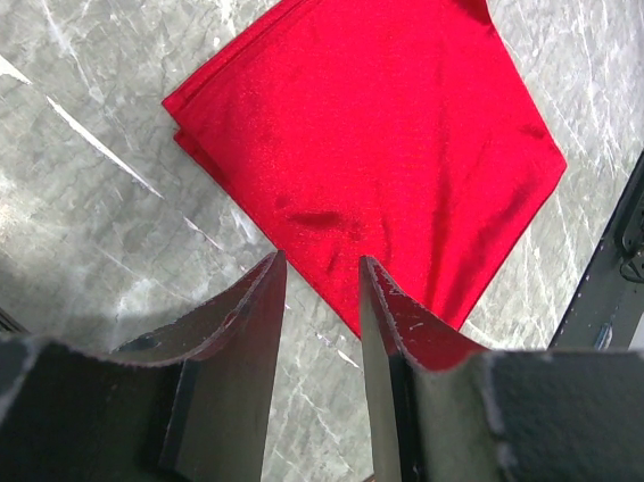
Looking at this frame, how far are the fingertips from the cloth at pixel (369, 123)?
153 mm
